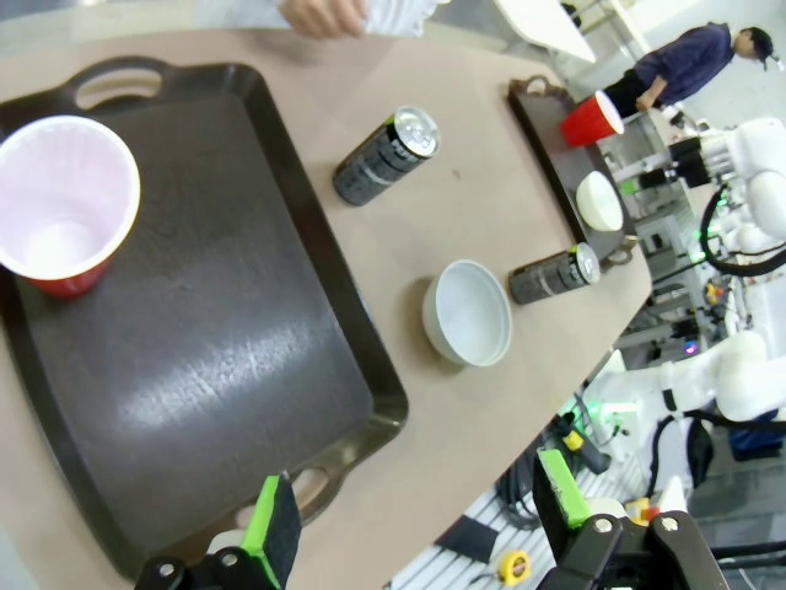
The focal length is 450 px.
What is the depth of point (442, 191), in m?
0.548
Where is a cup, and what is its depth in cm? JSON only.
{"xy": [69, 175], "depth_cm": 22.9}
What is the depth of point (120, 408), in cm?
27.0
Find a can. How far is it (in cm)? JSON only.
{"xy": [405, 140], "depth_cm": 35.7}
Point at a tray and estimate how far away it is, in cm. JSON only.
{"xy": [222, 363], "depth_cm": 32.7}
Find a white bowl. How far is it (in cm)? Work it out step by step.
Location: (468, 322)
Opposite edges: (467, 261), (467, 364)
Span in the image = 364 - 261 = 103 px
True span ≈ 11.2 cm
Depth = focal length * true span / span in the image = 450 * 11.2 / 103 = 48.9 cm
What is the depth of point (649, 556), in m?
0.074
